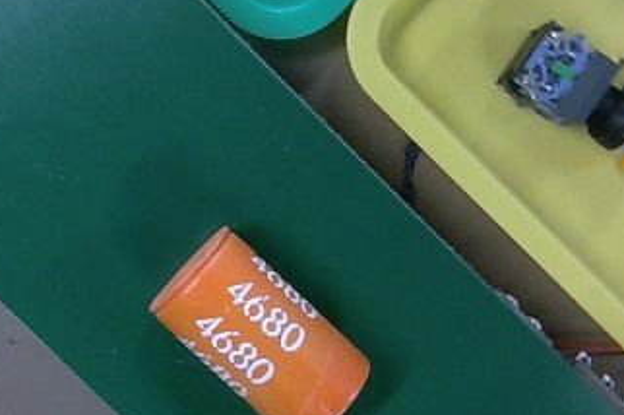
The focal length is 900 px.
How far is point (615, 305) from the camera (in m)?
0.424
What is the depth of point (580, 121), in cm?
41.3
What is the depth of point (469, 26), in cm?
43.8
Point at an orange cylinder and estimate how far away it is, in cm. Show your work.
Location: (254, 330)
Endpoints: (184, 266), (343, 412)
Size in pixels = √((343 − 184)² + (412 − 266)²) = 216 px
Physical size ≈ 8.4 cm
Depth = focal length × physical size / size in pixels = 900 × 8.4 / 216 = 35.0 cm
